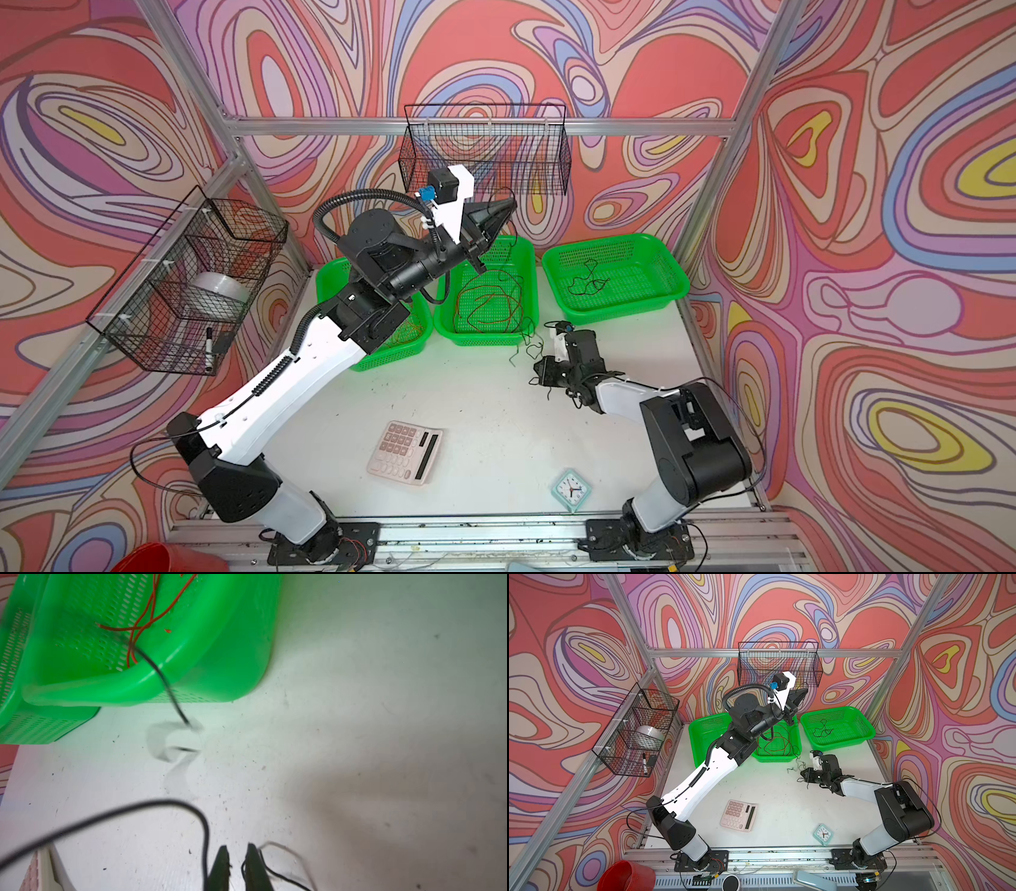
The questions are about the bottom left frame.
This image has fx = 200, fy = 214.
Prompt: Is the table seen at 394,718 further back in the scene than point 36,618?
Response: No.

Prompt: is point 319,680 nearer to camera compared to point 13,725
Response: Yes.

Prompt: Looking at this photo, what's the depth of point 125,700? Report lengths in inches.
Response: Around 3.6 in.

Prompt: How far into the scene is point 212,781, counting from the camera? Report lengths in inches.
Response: Around 6.6 in.

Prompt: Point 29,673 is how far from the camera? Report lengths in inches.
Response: Around 7.1 in.

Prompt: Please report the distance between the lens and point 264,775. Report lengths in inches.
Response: Around 5.9 in.

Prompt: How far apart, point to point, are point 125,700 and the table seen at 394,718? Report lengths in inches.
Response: Around 5.7 in.

